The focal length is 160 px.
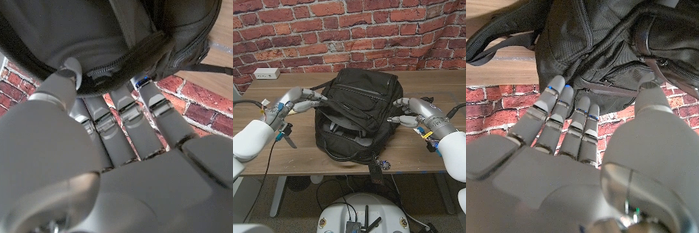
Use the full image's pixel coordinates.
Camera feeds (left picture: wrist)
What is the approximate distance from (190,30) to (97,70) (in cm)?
14.7

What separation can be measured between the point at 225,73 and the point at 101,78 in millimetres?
457

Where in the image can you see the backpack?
[94,30]

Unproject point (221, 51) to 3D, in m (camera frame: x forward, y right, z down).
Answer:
(0.388, 0.232, -0.131)

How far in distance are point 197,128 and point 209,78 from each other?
180mm

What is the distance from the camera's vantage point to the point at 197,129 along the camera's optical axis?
62.9 cm

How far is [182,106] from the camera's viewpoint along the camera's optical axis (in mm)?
651

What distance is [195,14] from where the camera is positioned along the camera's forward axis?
7.52 inches

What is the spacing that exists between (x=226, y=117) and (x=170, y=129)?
61.0 cm

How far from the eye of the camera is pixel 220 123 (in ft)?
2.002

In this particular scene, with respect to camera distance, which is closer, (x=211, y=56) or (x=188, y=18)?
(x=188, y=18)

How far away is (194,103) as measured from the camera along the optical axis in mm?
641

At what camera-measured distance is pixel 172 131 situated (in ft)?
0.352

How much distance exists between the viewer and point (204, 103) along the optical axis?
631 mm

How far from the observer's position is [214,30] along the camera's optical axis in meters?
0.340

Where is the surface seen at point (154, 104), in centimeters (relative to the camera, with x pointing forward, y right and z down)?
(12.3, 2.8, -0.8)
